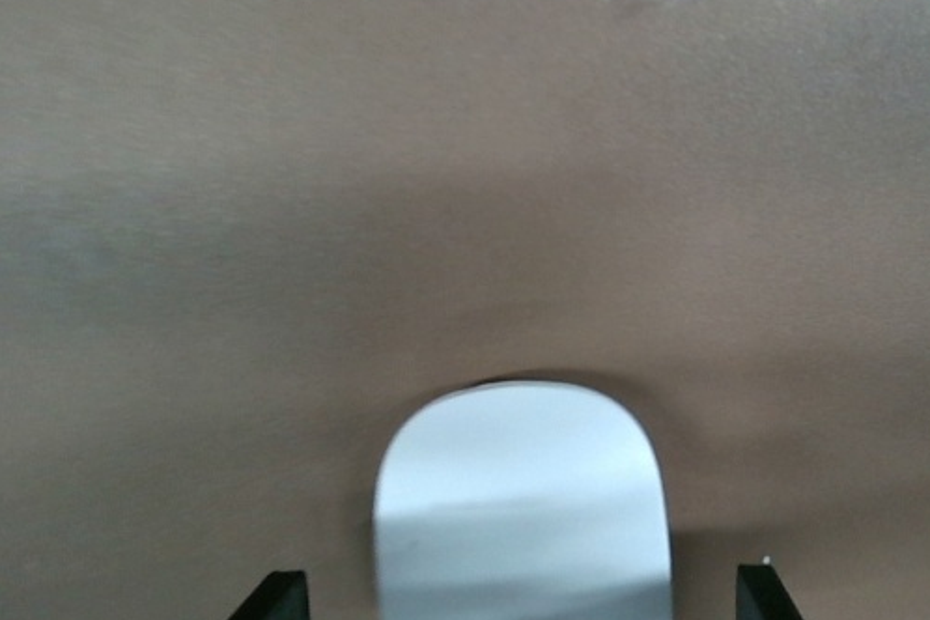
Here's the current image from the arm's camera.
1. How close are the fingertips to the mouse at pixel (523,563), distance-wise? No need to be exact.
roughly 2 centimeters
